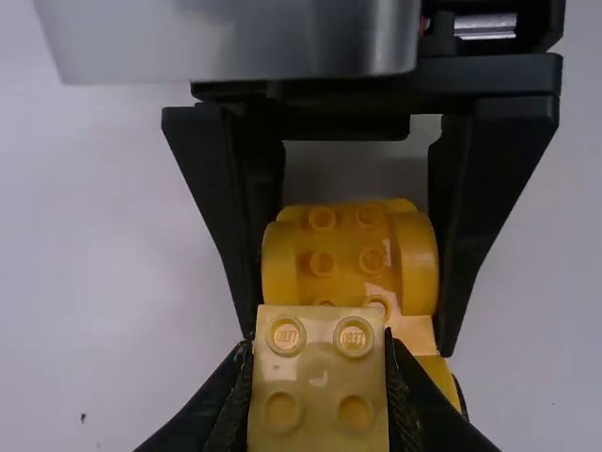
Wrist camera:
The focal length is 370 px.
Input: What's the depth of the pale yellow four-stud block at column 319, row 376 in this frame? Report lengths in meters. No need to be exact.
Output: It's 0.09m away.
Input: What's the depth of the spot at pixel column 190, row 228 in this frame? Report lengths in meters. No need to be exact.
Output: It's 0.16m away.
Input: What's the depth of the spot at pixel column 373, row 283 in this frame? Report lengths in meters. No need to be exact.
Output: It's 0.12m away.
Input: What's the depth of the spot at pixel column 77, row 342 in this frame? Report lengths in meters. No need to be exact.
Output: It's 0.14m away.
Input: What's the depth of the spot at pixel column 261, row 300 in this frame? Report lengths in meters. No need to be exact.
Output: It's 0.13m away.
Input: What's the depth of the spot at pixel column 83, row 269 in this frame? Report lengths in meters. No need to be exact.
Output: It's 0.15m away.
